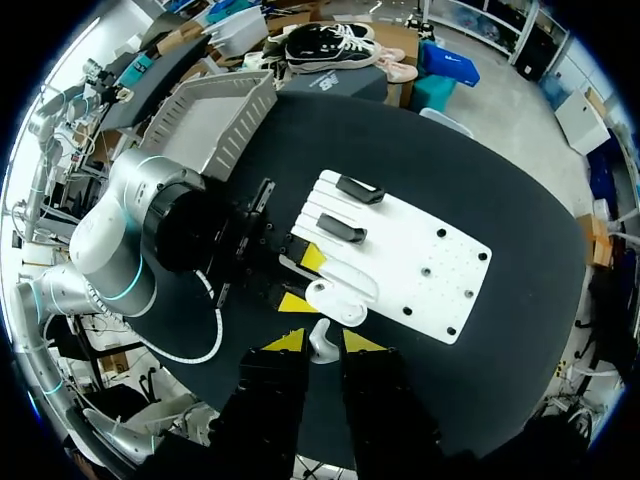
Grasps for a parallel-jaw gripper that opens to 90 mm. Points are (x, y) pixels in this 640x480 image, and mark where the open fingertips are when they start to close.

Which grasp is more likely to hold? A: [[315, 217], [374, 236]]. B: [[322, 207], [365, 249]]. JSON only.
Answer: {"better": "A", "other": "blocked"}

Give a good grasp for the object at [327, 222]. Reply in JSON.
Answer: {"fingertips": [[311, 229], [374, 234]]}

